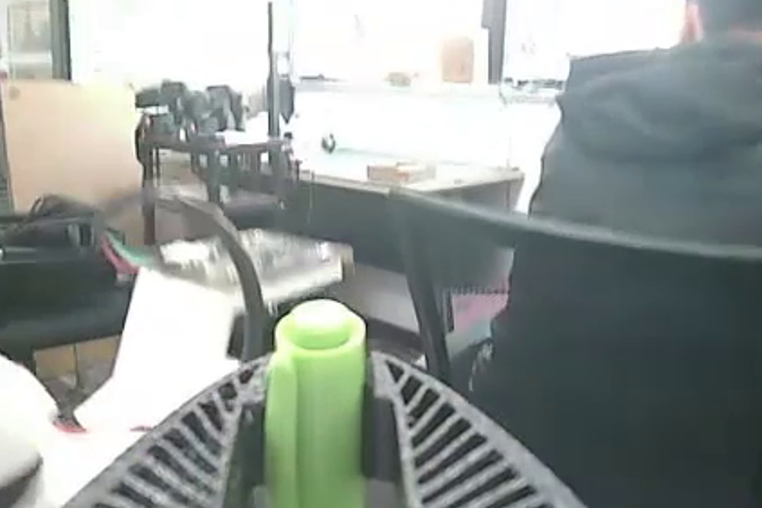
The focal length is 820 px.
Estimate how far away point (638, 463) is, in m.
0.73
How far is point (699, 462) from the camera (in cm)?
69.4
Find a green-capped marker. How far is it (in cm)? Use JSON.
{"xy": [316, 381], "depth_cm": 12.0}
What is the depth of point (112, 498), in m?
0.09
